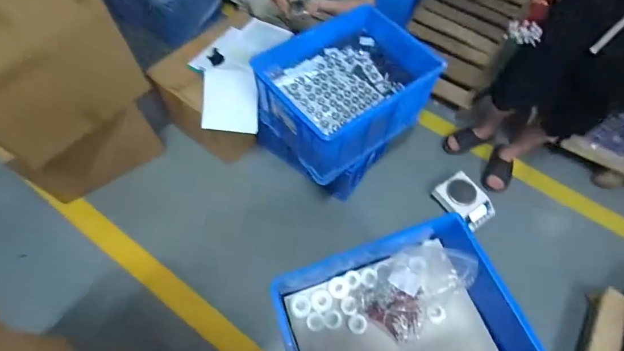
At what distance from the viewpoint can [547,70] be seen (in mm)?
1346

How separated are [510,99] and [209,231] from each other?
70.31 inches

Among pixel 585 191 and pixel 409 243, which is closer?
pixel 409 243

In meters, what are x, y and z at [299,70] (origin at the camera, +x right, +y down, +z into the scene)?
(-0.044, -0.386, 1.234)

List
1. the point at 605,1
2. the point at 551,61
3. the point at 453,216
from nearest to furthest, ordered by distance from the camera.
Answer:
the point at 453,216 → the point at 605,1 → the point at 551,61

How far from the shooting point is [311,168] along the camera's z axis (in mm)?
1239

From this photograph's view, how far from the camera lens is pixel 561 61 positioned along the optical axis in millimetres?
1284

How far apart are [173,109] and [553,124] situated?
1.703 m

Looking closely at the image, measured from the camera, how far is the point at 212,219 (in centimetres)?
206.3

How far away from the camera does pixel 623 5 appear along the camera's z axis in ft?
3.463

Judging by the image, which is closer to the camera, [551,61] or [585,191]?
[551,61]

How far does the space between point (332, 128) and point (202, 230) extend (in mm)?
1291

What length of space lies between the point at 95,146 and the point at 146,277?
2.775ft

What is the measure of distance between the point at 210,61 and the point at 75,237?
108.8cm

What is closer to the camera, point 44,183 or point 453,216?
point 453,216

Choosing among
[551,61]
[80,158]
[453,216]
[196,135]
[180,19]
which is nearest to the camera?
[453,216]

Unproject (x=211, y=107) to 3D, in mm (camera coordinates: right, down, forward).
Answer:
(-392, -265, 1314)

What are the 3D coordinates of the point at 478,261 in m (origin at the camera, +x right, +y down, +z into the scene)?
(0.425, 0.221, 0.827)

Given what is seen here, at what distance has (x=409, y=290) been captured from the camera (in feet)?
2.831

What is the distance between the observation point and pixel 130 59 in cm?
136.6

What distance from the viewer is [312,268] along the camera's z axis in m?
0.952

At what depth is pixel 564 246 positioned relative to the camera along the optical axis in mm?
1501

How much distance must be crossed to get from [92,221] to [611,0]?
2300 mm
